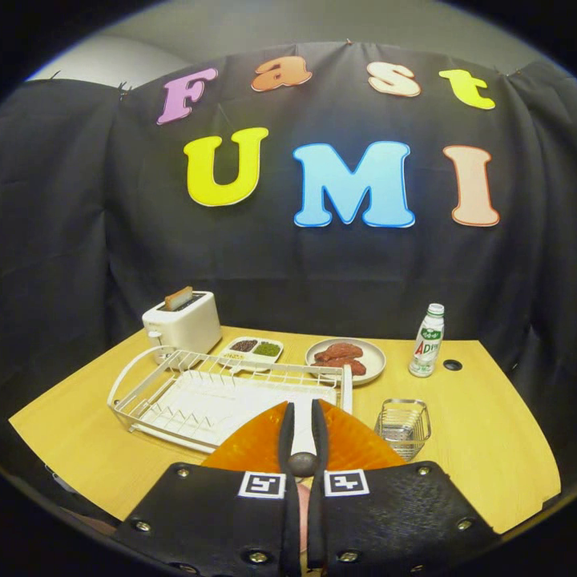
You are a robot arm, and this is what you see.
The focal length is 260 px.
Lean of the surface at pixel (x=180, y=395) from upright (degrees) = 86
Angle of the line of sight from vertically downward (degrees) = 75
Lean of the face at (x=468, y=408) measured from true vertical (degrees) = 90
